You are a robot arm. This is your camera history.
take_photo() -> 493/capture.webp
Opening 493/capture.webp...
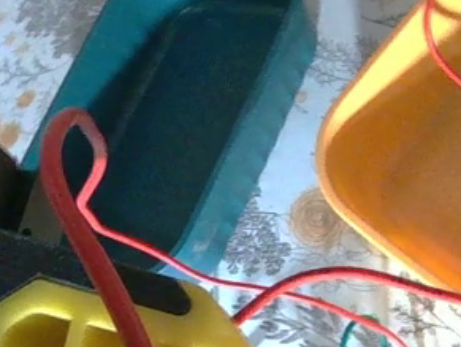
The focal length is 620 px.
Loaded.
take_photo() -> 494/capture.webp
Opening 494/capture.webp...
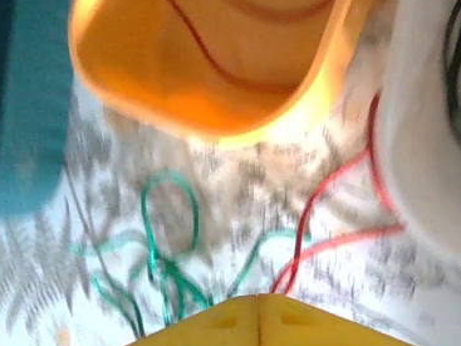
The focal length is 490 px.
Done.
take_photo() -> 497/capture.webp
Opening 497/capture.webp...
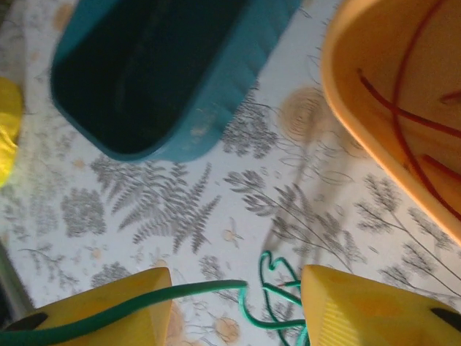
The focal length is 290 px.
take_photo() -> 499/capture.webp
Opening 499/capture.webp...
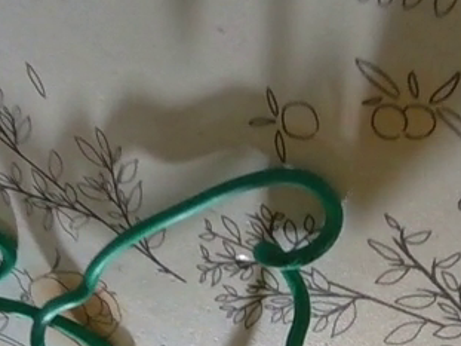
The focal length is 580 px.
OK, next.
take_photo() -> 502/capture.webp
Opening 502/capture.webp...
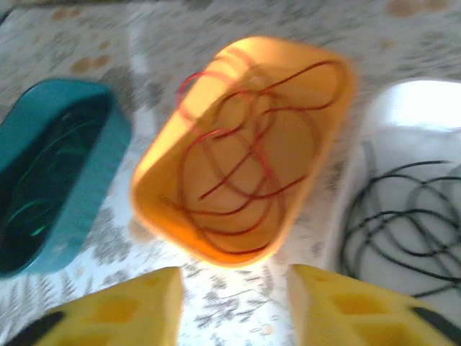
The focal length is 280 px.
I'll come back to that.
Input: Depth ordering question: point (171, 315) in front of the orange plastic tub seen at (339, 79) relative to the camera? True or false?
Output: True.
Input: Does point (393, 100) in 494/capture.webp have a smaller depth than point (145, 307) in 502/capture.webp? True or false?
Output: False.
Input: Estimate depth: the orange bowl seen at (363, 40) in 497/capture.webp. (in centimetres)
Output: 14.9 cm.
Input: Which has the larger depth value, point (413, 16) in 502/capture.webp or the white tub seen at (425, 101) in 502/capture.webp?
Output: Point (413, 16) in 502/capture.webp.
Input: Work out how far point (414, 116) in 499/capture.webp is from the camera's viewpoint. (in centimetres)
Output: 8.2 cm.
